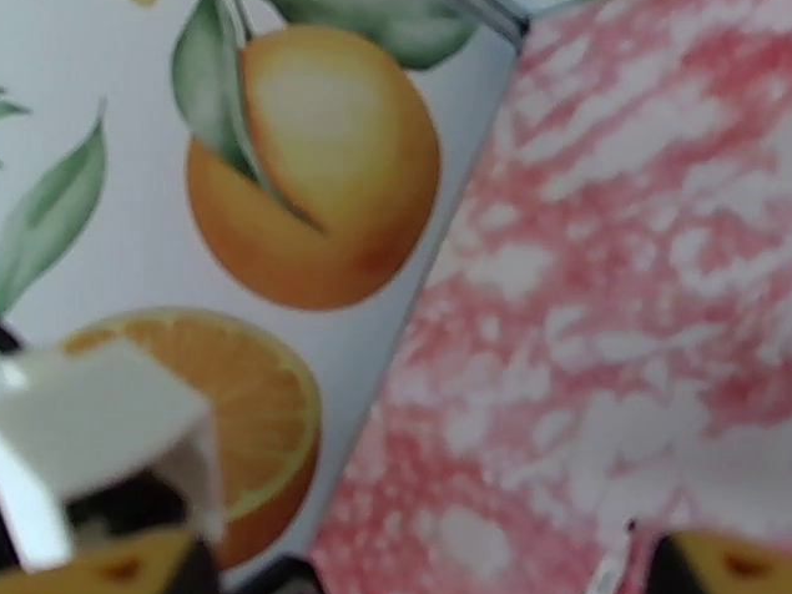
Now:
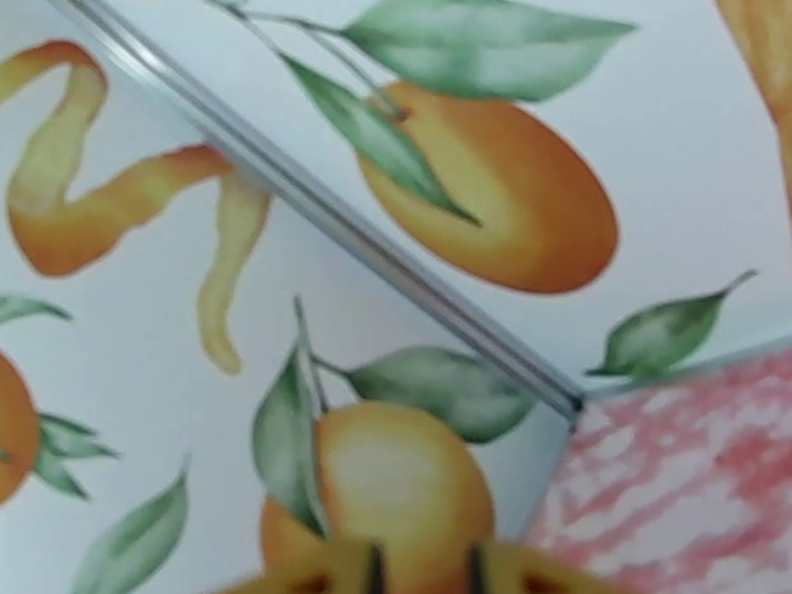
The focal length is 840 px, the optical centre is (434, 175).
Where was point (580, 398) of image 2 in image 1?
[526, 20]
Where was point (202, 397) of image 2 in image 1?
[115, 34]
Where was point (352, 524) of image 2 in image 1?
[285, 166]
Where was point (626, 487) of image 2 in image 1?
[583, 99]
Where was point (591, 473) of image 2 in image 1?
[543, 90]
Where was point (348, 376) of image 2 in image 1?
out of view
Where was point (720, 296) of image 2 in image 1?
out of view
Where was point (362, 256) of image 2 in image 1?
out of view
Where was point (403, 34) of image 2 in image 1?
out of view
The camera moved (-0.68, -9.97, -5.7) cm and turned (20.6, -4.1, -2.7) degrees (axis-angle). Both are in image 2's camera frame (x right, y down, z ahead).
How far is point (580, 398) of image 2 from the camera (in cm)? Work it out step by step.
Same point in image 1: (526, 20)
Lens distortion: too large to triangulate
Depth ≈ 95.7 cm
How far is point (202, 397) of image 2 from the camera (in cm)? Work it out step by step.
Same point in image 1: (115, 34)
Lens distortion: too large to triangulate
Depth ≈ 79.6 cm
